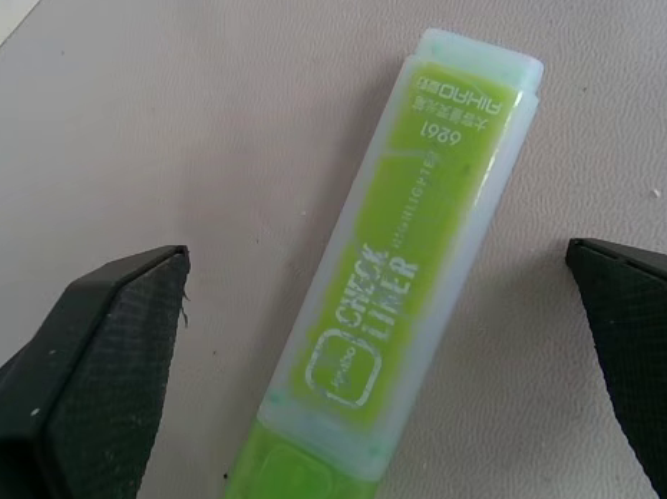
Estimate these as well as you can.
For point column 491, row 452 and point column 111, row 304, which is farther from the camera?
point column 491, row 452
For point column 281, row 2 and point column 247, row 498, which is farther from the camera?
point column 281, row 2
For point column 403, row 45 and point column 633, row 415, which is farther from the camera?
point column 403, row 45
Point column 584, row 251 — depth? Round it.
0.09 m
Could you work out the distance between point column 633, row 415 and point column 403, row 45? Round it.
0.08 m
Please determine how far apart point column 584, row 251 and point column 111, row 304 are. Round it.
0.07 m
